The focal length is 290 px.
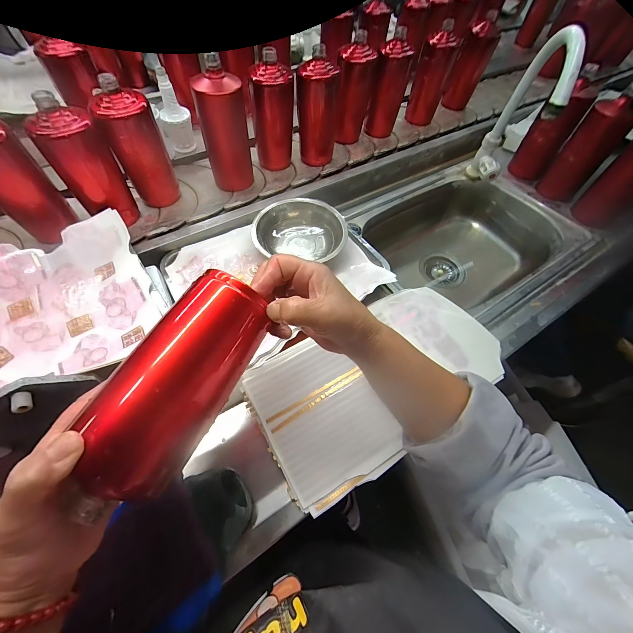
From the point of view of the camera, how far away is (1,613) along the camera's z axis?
170 millimetres

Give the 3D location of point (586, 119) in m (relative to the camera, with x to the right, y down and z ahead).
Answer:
(0.563, -0.410, 0.599)

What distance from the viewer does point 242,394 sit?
1.253ft

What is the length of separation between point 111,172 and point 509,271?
0.83m

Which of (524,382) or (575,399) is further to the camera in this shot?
(524,382)

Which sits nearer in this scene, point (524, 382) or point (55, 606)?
point (55, 606)

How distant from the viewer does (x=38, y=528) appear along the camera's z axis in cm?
17.4

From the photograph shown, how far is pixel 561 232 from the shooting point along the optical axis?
25.51 inches

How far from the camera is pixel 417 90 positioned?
76.6 centimetres

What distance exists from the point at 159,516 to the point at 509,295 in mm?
598

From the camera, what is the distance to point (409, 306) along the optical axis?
483 millimetres

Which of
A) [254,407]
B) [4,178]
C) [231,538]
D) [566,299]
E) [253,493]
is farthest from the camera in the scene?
[566,299]

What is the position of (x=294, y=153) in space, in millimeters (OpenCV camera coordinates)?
(-52, -387, 682)

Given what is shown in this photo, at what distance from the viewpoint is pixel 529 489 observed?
0.779 feet

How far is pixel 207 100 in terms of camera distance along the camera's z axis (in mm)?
480

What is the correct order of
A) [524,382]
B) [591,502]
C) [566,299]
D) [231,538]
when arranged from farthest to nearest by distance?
[524,382]
[566,299]
[231,538]
[591,502]

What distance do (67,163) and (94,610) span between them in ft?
1.80

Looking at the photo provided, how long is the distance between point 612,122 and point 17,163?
3.476 ft

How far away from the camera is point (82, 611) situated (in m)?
0.25

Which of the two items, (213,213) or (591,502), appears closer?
(591,502)

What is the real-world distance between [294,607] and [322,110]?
0.74 meters

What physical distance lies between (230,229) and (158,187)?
0.16m

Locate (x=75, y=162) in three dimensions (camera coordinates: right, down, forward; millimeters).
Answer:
(-366, -233, 435)
